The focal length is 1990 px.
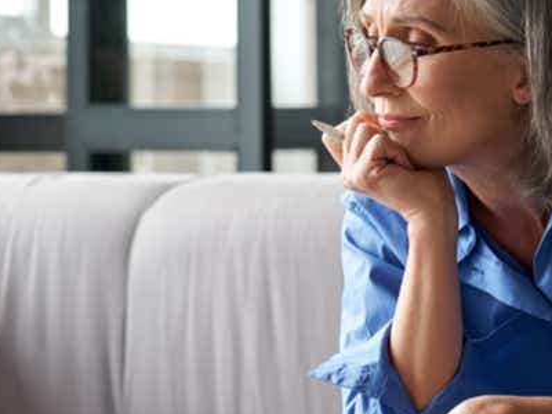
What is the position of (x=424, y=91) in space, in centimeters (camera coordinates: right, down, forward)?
(13, -10, 177)

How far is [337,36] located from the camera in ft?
13.5

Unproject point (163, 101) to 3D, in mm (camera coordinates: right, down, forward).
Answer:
(-234, -220, 4142)

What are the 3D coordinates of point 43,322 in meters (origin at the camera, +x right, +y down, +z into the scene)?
(-0.36, 0.18, 3.11)

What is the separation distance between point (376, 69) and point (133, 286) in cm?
133

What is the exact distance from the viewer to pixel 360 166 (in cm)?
179

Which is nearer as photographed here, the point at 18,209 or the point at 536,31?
the point at 536,31

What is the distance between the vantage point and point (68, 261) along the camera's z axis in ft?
10.2

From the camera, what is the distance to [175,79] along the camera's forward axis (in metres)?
4.16

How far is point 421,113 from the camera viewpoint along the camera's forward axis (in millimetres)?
1783

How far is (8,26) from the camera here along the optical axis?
4.44 m

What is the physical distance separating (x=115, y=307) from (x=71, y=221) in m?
0.16

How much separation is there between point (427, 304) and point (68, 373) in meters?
1.39

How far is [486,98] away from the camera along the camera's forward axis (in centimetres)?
178

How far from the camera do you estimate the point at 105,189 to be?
3.16m

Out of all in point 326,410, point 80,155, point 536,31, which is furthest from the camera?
point 80,155

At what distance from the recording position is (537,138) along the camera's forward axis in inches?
69.6

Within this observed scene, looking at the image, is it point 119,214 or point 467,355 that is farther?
point 119,214

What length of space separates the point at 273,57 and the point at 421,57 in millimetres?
2330

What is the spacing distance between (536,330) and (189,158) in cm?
239

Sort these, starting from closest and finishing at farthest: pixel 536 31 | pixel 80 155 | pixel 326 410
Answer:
pixel 536 31
pixel 326 410
pixel 80 155

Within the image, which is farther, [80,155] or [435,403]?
[80,155]

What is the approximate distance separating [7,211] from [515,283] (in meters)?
1.51
